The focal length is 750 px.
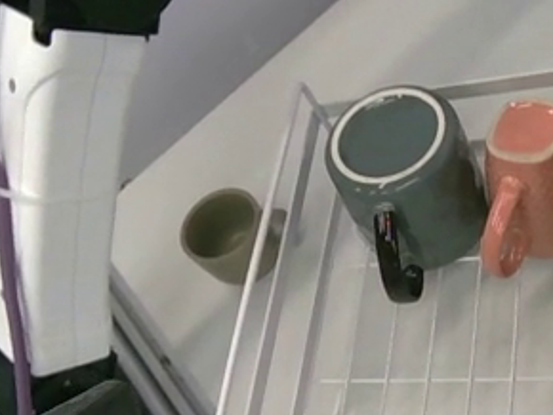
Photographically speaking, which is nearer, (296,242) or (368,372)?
(368,372)

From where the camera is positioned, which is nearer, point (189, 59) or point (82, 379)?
point (82, 379)

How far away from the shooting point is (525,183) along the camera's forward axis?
0.401 metres

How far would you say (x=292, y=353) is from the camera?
1.788 ft

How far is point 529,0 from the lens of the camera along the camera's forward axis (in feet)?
2.081

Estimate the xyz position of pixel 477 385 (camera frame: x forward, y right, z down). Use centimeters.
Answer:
(46.4, 13.0, 11.5)

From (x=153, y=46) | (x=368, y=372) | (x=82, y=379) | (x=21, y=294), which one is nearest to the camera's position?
(x=21, y=294)

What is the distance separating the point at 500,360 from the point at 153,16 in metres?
0.291

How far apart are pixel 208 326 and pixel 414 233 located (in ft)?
0.709

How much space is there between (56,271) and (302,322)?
19.9 centimetres

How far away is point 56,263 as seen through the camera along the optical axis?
41.9 centimetres

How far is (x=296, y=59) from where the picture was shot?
0.723m

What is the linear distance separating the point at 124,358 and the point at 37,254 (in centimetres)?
22.5

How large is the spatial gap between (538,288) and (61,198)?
301mm

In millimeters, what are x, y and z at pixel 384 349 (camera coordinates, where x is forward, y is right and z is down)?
(509, 75, 99)

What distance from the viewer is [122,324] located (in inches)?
25.01

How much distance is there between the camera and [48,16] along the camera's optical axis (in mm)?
362

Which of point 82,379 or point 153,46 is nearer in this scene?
point 82,379

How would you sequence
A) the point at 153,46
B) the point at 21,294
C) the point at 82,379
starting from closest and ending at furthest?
1. the point at 21,294
2. the point at 82,379
3. the point at 153,46

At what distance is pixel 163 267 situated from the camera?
25.62 inches

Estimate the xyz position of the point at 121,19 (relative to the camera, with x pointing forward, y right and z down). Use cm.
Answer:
(37.2, -7.1, -8.6)

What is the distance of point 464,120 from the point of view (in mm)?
592

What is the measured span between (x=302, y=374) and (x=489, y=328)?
13.4 cm
